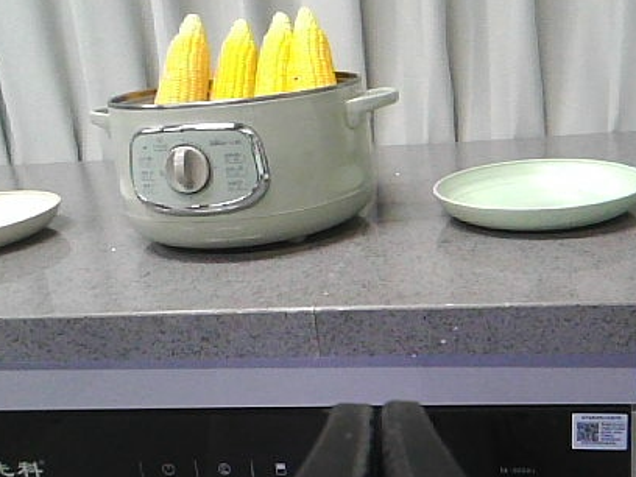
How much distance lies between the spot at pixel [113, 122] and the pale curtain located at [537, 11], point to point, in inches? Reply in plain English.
As the crow flies, the spot at pixel [113, 122] to the pale curtain located at [537, 11] is 24.9 in.
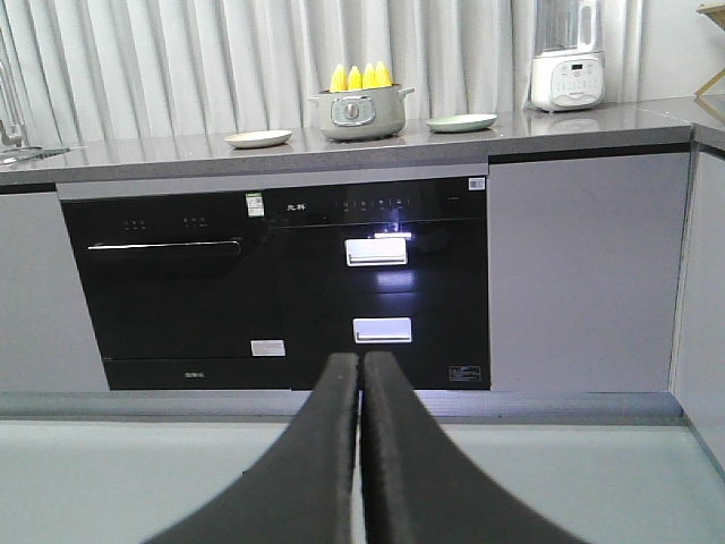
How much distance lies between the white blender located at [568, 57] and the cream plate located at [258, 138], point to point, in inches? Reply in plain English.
As the crow flies, the white blender located at [568, 57] to the cream plate located at [258, 138] is 36.5 in.
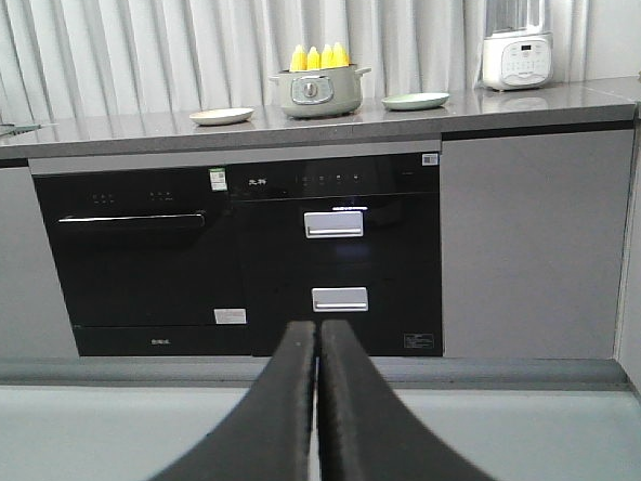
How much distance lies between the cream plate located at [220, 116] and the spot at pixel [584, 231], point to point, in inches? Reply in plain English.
As the crow flies, the cream plate located at [220, 116] to the spot at pixel [584, 231] is 41.1 in.
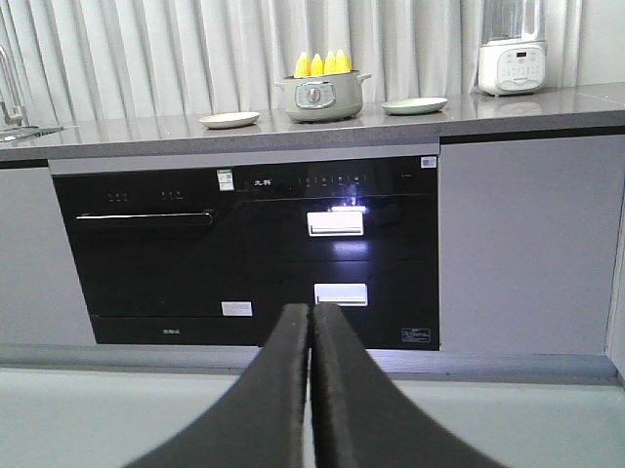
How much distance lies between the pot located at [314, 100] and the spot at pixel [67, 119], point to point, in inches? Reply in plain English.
As the crow flies, the pot located at [314, 100] to the spot at pixel [67, 119] is 51.1 in.
